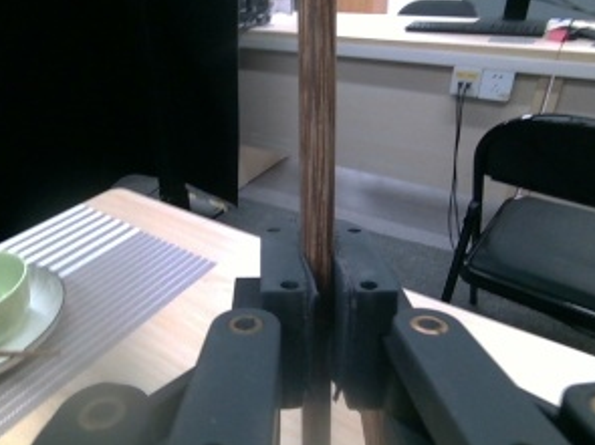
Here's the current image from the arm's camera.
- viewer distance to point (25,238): 0.62 m
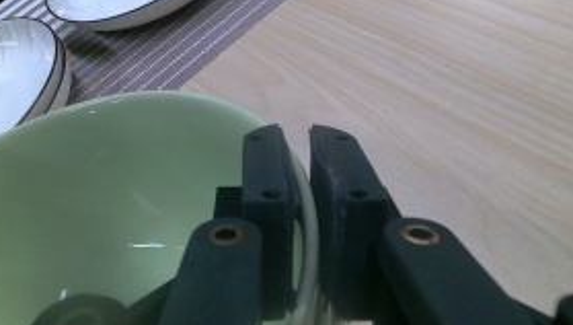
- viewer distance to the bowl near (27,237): 0.17 m
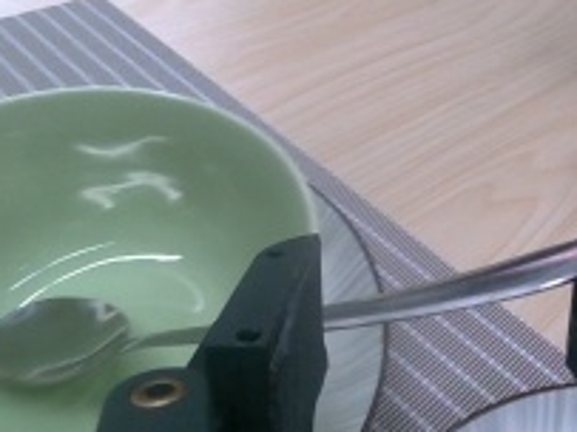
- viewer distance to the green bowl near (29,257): 0.22 m
